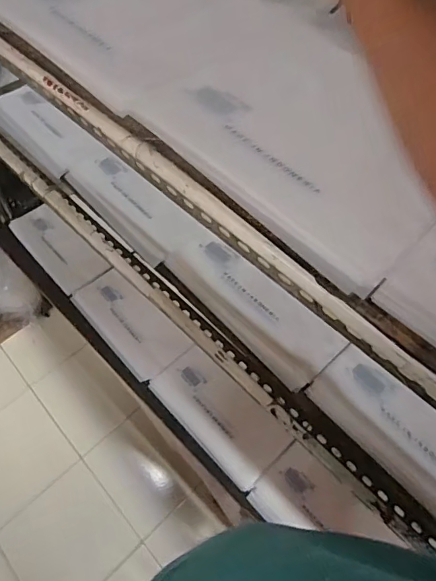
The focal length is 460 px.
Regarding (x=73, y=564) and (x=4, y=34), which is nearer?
(x=4, y=34)

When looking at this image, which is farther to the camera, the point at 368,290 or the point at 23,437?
the point at 23,437

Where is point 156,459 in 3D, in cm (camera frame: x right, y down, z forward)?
(-18.4, 49.4, 138.3)

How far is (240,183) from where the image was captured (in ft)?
1.394

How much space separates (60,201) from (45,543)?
3.225 feet

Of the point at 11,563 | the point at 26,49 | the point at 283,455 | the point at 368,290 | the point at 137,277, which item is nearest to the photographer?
the point at 368,290

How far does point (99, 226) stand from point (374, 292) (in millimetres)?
580

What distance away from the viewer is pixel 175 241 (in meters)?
0.795

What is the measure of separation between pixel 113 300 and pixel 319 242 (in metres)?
0.824

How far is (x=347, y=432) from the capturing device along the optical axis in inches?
25.36

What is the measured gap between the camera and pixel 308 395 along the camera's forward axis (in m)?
0.671

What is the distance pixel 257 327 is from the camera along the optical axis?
0.727 meters

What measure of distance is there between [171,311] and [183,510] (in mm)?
840

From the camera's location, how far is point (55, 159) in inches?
35.30

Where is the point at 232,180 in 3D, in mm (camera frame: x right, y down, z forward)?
(13, -105, 425)

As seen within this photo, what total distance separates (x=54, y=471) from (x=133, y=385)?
0.541m

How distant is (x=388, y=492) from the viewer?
0.618m

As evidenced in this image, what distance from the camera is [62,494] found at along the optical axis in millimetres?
1346

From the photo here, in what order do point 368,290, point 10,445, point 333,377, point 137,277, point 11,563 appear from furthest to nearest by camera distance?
point 10,445 > point 11,563 > point 137,277 > point 333,377 > point 368,290

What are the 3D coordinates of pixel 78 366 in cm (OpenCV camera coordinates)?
(-45.8, 24.5, 150.0)

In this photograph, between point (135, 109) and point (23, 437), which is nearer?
point (135, 109)

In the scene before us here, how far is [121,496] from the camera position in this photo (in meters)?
1.367

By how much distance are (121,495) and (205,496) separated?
0.820 feet
